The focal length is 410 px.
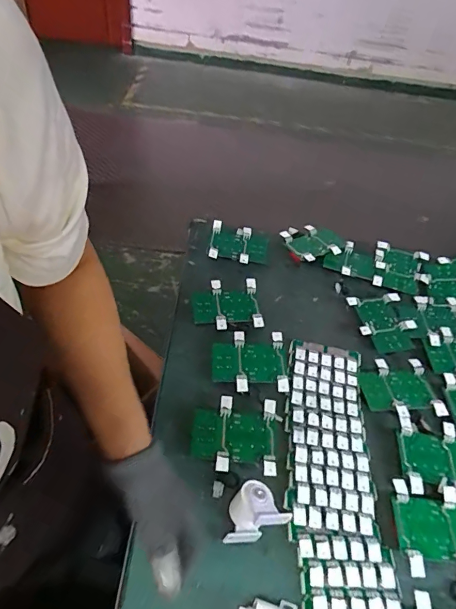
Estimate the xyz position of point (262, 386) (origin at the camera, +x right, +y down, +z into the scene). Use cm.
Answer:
(5.5, 13.0, 64.5)

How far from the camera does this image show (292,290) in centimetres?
81.7

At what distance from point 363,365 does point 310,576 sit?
0.338 metres

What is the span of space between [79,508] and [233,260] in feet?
1.665

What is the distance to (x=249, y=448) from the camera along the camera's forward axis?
580mm

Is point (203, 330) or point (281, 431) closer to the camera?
point (281, 431)

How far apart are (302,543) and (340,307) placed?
430mm

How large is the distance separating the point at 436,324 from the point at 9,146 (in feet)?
2.507

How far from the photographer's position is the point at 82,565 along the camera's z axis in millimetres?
1038

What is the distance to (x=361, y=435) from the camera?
622mm

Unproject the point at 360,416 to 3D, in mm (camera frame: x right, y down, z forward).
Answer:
(211, 178, 646)

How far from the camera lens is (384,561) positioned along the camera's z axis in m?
0.517

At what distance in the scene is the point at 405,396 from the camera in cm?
66.5

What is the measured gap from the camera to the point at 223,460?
556 mm

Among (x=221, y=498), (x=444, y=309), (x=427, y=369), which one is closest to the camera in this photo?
(x=221, y=498)

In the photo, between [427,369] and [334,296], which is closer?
[427,369]

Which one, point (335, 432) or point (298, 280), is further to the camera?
point (298, 280)

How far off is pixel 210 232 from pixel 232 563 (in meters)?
0.609

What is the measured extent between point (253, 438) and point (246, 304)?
252 millimetres

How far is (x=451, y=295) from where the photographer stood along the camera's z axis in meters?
0.811

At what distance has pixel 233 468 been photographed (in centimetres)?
57.5

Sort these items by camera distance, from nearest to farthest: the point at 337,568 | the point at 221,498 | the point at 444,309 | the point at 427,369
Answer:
1. the point at 337,568
2. the point at 221,498
3. the point at 427,369
4. the point at 444,309

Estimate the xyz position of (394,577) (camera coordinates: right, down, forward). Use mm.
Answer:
(208, 340, 505)
